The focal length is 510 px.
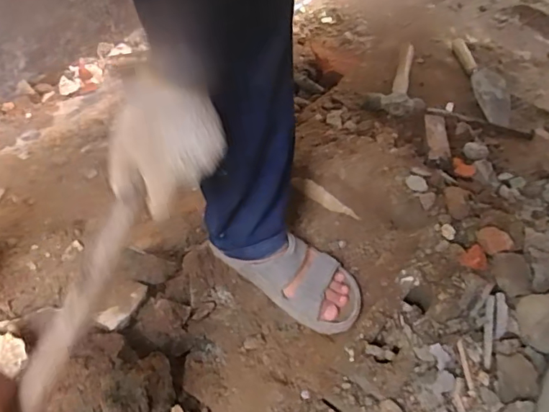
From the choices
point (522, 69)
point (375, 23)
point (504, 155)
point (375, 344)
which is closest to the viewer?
point (375, 344)

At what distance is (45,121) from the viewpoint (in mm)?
1195

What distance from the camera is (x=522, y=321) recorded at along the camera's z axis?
2.310ft

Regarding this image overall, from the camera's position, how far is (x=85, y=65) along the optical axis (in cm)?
134.5

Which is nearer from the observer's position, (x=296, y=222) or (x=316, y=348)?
(x=316, y=348)

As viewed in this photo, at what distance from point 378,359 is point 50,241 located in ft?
2.13

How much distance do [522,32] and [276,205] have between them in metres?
1.03

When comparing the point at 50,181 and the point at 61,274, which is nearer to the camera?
the point at 61,274

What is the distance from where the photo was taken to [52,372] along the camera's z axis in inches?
16.45

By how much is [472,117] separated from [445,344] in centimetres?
54.4

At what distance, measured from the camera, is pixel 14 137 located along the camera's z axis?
3.796 ft

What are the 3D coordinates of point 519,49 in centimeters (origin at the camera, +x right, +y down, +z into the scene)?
(65.2, -41.6, 134.5)

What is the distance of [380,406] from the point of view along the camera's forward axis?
0.66 metres

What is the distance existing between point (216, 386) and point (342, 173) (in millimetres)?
404

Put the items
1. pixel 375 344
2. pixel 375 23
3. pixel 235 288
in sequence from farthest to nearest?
pixel 375 23, pixel 235 288, pixel 375 344

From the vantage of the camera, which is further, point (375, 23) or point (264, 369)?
point (375, 23)

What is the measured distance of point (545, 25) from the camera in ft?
4.57

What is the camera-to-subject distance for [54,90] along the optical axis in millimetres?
1294

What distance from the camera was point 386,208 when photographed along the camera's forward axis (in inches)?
32.42

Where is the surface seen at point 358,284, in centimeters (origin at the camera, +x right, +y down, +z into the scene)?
(13.4, 12.5, 80.7)

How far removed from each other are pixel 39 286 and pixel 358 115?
0.69m

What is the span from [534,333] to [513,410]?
12.3 centimetres

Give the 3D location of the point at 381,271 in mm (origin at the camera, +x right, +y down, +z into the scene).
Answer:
(175, 108, 827)
